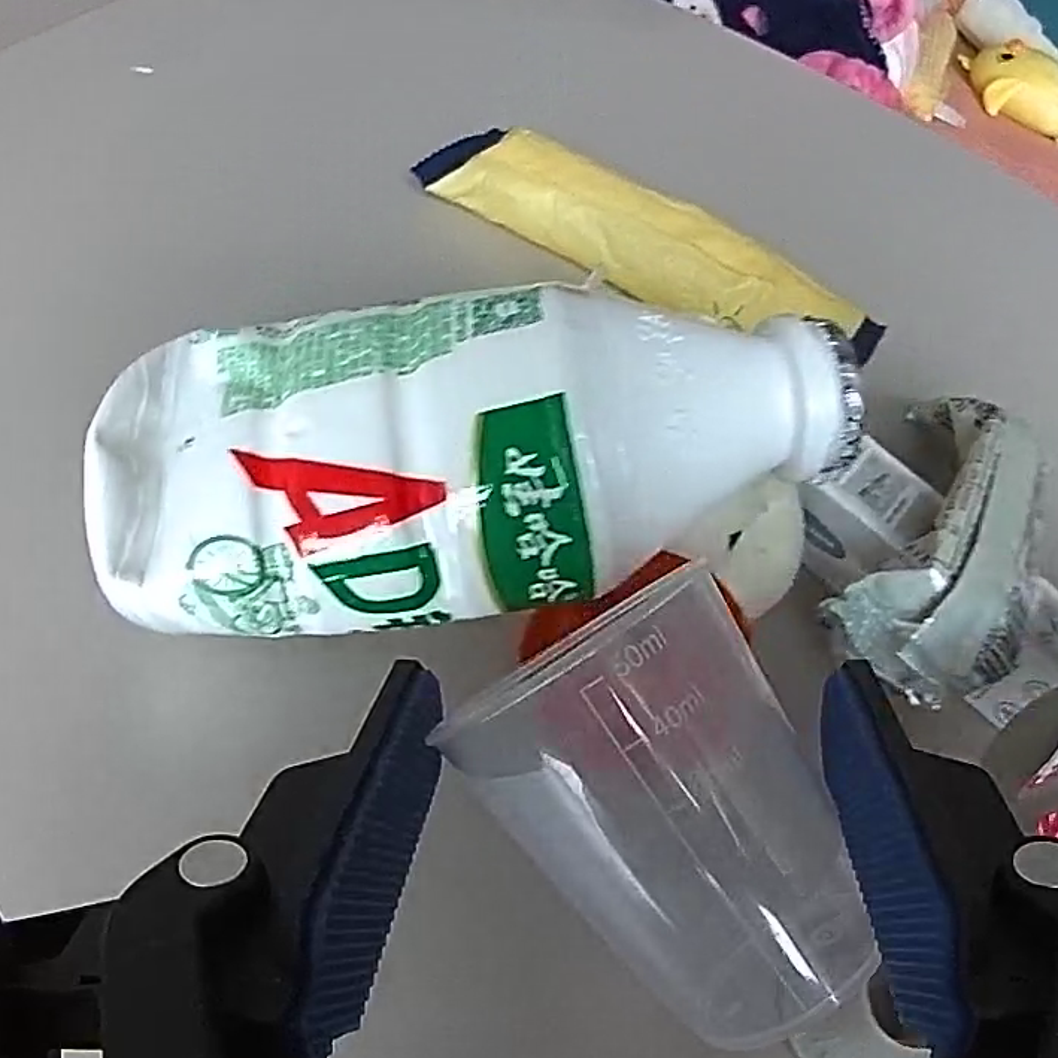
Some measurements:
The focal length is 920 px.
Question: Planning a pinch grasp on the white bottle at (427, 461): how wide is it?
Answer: ~5.6 cm.

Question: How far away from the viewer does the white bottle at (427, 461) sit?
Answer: ~14.5 cm.

